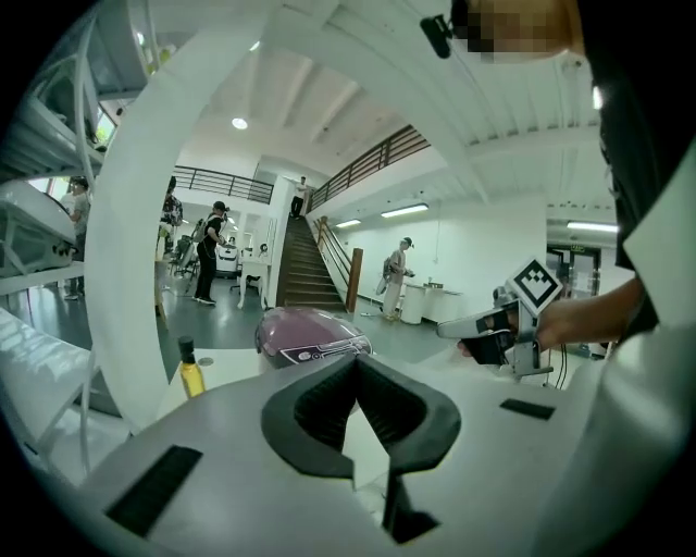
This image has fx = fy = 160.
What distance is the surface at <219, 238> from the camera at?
78.8 in
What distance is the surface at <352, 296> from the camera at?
125.0 in
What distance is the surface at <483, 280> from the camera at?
90.5 in
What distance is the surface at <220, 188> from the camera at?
170.8 in
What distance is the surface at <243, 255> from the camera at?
182.6 in
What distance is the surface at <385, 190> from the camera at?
110.8 in
